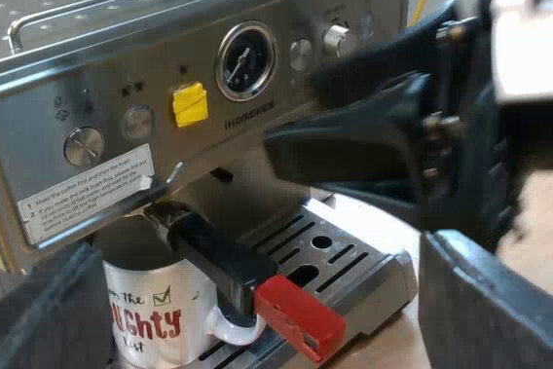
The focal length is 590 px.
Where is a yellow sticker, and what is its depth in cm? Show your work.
Pixel: (190, 104)
Opposite edges: (186, 84), (194, 124)
Apparent size = sqrt((194 - 186)^2 + (124 - 84)^2) = 41 px
Physical size: about 2.2 cm
Distance from the camera = focal length * physical size / apparent size = 590 * 2.2 / 41 = 31.7 cm
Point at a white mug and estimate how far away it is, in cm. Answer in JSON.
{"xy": [149, 315], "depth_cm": 39.8}
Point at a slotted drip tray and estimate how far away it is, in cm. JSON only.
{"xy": [339, 257], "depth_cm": 51.8}
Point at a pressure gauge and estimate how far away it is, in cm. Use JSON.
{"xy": [244, 60], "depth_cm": 33.2}
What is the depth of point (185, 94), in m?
0.305
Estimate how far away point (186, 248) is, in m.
0.336
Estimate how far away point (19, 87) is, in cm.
24.7
